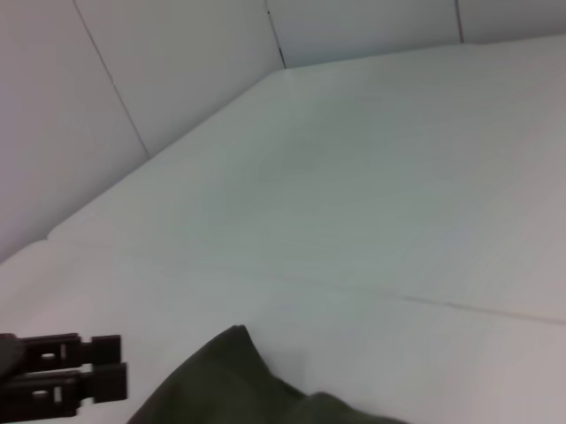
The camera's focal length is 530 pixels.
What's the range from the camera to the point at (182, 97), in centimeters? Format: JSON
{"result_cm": 95}

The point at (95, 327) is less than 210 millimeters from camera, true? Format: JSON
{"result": false}

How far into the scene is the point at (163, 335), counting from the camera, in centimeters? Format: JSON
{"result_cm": 46}

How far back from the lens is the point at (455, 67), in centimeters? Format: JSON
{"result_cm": 80}

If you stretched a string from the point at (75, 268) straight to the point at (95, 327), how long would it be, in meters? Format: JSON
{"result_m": 0.15}

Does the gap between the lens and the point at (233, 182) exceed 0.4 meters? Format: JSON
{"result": true}

